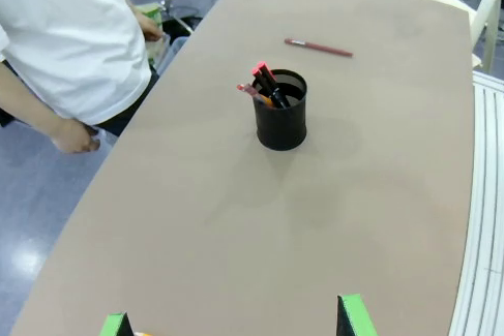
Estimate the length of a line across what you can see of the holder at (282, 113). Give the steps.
Actual span ≈ 7.3 cm
Edges: (255, 110), (304, 110)
Apparent span = 304 - 255 = 49 px
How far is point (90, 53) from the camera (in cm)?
68.0
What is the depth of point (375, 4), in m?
0.74
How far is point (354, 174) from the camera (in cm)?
55.3
